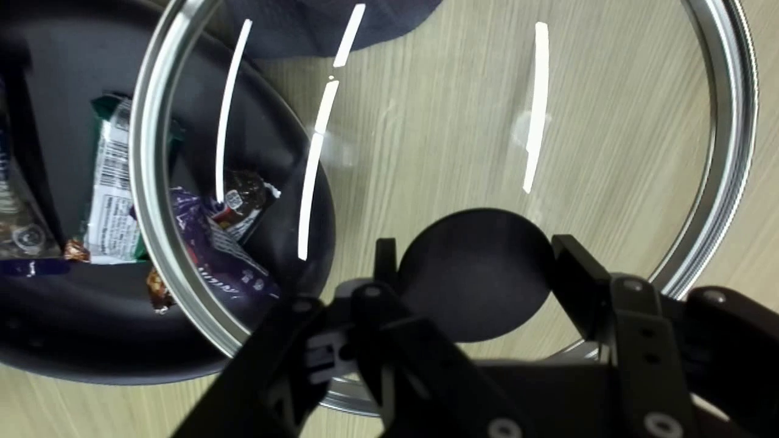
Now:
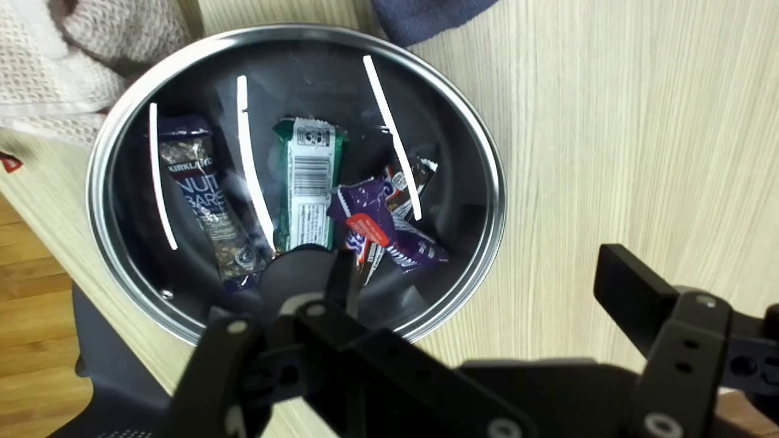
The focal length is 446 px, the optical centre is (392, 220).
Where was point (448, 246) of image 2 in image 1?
[283, 281]
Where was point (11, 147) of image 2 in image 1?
out of view
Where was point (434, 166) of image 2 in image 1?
[277, 194]
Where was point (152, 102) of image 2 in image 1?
out of view
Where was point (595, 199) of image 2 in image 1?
hidden
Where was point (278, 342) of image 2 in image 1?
on the gripper
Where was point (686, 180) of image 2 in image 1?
hidden
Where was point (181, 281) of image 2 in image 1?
out of view
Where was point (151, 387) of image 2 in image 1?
out of view
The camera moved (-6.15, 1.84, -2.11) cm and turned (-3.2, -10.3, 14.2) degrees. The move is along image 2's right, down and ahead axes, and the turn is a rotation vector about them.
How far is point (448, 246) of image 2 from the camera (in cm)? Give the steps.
In image 1: (283, 281)
Lens distortion: small
With the camera's turn undone = (283, 281) rotated by (3.2, 10.3, -14.2) degrees = (379, 269)
Disparity in x = 379 - 448 = -69 px
Pixels from centre = 379 - 392 = -13 px
Depth = (focal length × move right - pixels from centre × move ahead) / disparity = (446 × (-6.15) - (-13) × (-2.11)) / (-69) = (-2742.9 - 27.43) / (-69) = -2770.33 / (-69) = 40.1 cm
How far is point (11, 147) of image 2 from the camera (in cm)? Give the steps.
In image 1: out of view, so can't triangulate
Depth by eye ≈ 31.9 cm
